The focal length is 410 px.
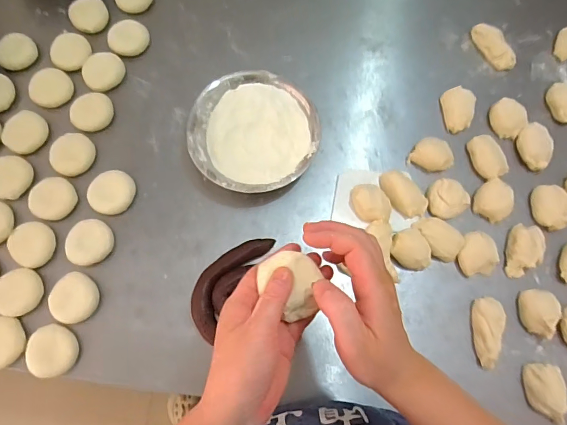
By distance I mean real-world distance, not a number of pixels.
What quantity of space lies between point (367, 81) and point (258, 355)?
53.7 centimetres

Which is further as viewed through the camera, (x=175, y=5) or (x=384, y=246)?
(x=175, y=5)

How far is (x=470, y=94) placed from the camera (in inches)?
26.25

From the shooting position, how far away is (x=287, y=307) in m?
0.336

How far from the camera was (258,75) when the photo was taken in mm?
622

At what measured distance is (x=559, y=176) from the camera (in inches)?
26.29

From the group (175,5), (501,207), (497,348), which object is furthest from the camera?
(175,5)

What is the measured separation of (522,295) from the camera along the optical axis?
0.593 m

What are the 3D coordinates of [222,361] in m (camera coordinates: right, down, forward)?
(-0.047, 0.112, 0.307)

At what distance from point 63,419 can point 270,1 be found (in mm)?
1515

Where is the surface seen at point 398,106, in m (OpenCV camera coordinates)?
(0.187, -0.174, 0.685)

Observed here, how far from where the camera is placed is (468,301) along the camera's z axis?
0.590m

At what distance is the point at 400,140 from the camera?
2.177 feet

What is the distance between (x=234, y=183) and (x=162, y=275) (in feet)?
0.554

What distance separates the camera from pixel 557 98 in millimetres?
682

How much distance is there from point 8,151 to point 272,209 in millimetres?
421

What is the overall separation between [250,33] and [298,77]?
0.122 metres

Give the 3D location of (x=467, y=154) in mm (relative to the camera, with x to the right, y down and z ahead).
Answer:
(285, -91, 661)

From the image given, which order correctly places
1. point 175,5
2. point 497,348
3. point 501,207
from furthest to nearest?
1. point 175,5
2. point 501,207
3. point 497,348

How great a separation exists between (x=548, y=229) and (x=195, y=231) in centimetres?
51.7

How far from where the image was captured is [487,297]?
0.592 meters

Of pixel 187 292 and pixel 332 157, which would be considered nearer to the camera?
pixel 187 292
